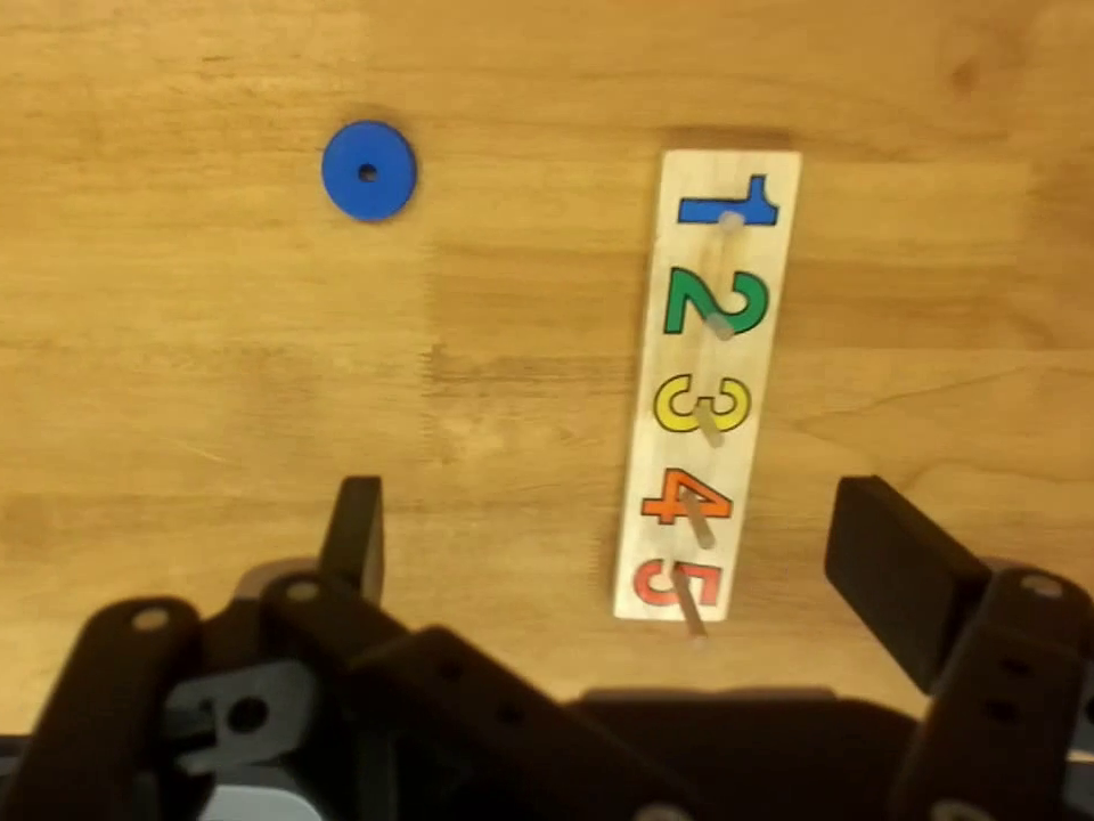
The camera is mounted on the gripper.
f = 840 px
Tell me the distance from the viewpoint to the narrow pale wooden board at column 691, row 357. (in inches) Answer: 14.1 in
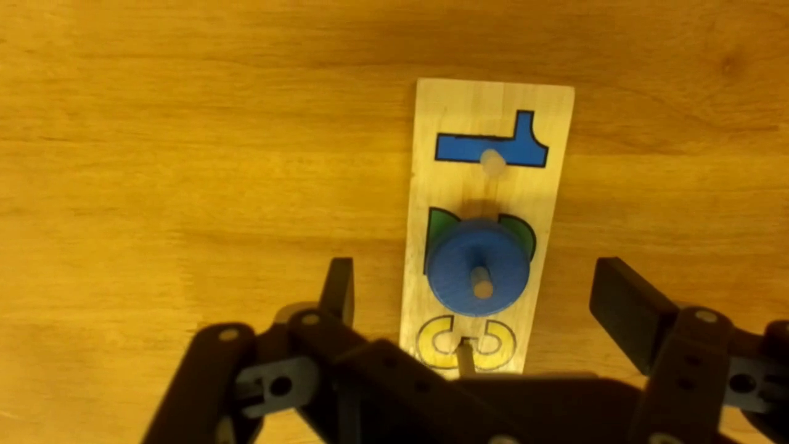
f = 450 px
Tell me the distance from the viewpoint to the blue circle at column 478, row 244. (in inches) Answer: 6.5 in
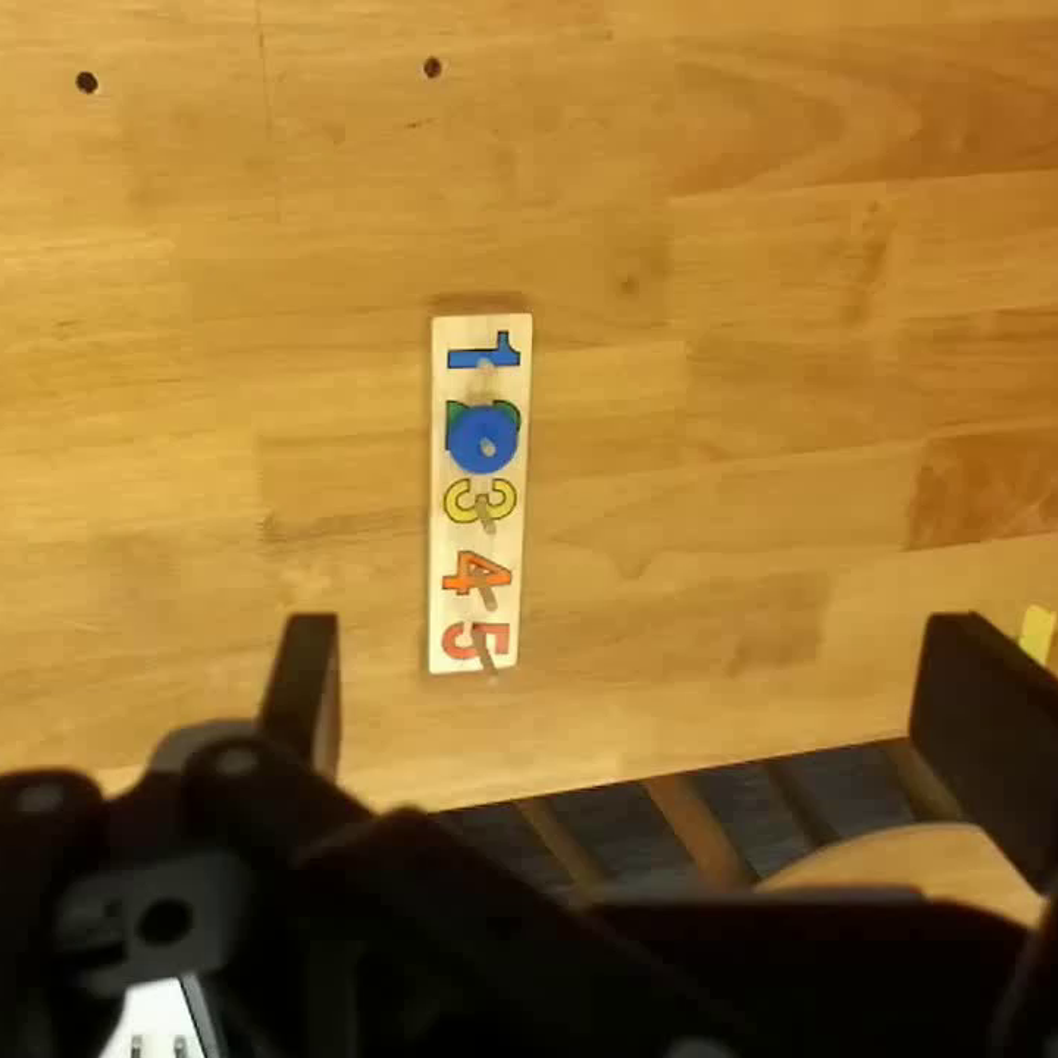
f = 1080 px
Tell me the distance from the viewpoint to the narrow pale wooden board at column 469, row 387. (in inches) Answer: 22.9 in
